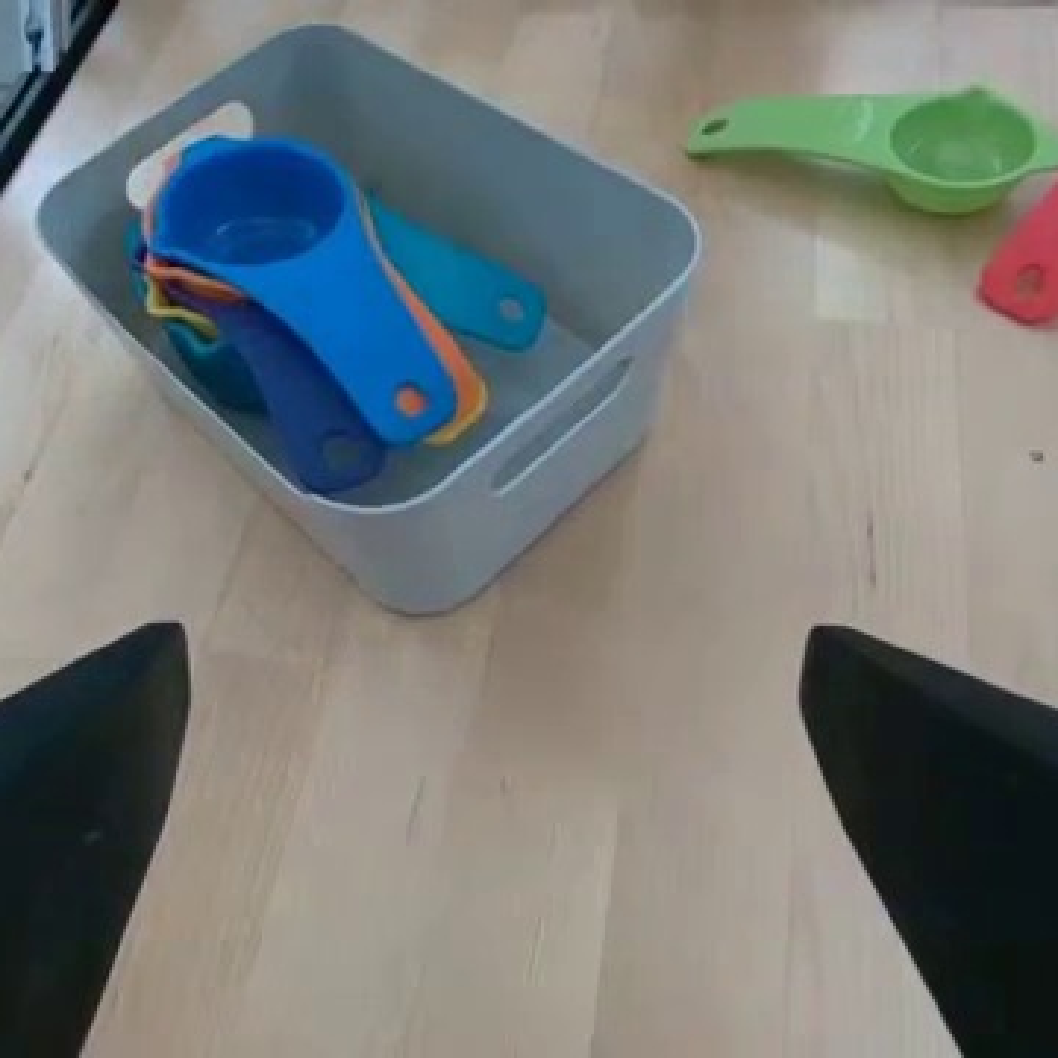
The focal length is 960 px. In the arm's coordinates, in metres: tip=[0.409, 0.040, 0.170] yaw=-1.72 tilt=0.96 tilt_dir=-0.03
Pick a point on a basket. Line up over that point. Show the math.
Basket: at (598, 295)
Going straight down, the gripper lands at: (545, 960)
Error right in the image ≈ 0.035 m
Error up in the image ≈ 0.200 m
Image right, in the arm's axes = (cos(yaw), sin(yaw)) = (cos(-1.72), sin(-1.72)) = (-0.149, -0.989)
Image up, in the arm's axes = (-sin(yaw), cos(yaw)) = (0.989, -0.149)
Move = error right × image right + error up × image up = 0.035 × (-0.149, -0.989) + 0.200 × (0.989, -0.149) = (0.193, -0.064) m
Goal = tip + move = (0.409, 0.040) + (0.193, -0.064) = (0.602, -0.024) m
Length of the move = √(0.193² + (-0.064)²) = 0.203 m
Already lined up (within 0.02 m)? 0.203 ≥ 0.02, so no
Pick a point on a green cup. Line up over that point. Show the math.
Green cup: at (909, 145)
Going straight down, the gripper lands at: (545, 960)
Error right in the image ≈ 0.160 m
Error up in the image ≈ 0.276 m
Image right, in the arm's axes = (cos(yaw), sin(yaw)) = (cos(-1.72), sin(-1.72)) = (-0.149, -0.989)
Image up, in the arm's axes = (-sin(yaw), cos(yaw)) = (0.989, -0.149)
Move = error right × image right + error up × image up = 0.160 × (-0.149, -0.989) + 0.276 × (0.989, -0.149) = (0.249, -0.199) m
Goal = tip + move = (0.409, 0.040) + (0.249, -0.199) = (0.658, -0.159) m
Length of the move = √(0.249² + (-0.199)²) = 0.319 m
Already lined up (within 0.02 m)? 0.319 ≥ 0.02, so no
